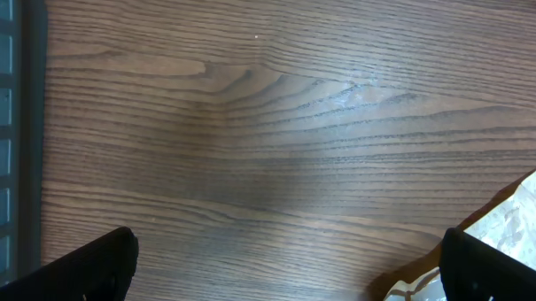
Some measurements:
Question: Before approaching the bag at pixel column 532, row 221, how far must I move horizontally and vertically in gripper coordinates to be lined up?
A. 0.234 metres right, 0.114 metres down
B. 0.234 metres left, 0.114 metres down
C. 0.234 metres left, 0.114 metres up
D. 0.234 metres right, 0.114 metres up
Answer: A

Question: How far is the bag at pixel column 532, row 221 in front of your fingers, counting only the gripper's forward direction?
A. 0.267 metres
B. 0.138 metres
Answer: B

